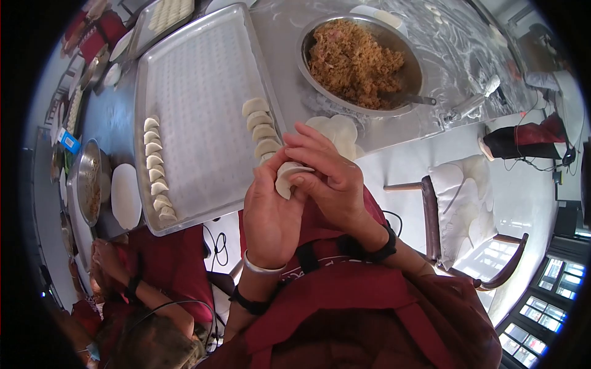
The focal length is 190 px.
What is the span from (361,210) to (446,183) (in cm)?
50.5

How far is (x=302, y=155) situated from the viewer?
21.5 cm

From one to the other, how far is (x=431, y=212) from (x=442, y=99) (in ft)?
1.289

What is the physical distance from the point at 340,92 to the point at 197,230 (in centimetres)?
65.4

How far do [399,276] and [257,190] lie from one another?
0.734 feet

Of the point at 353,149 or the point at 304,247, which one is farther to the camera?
the point at 353,149

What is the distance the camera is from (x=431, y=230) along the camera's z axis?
0.585 metres

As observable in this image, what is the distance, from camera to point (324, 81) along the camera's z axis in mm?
362

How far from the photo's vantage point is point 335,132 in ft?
1.226

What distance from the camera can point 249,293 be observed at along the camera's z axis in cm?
22.4

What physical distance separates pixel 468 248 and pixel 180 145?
985 mm

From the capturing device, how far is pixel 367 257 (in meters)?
0.284

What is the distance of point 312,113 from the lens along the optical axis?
38.6 centimetres

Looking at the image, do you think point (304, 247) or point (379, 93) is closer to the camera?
point (304, 247)

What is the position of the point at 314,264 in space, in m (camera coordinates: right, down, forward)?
(0.010, 0.136, 0.303)

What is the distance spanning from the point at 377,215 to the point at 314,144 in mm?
314

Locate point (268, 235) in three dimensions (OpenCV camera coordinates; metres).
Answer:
(-0.042, 0.054, 0.194)

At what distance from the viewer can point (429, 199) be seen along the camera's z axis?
0.582 metres

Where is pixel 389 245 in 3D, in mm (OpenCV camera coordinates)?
(126, 95, 267)

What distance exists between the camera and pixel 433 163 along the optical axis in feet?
3.492
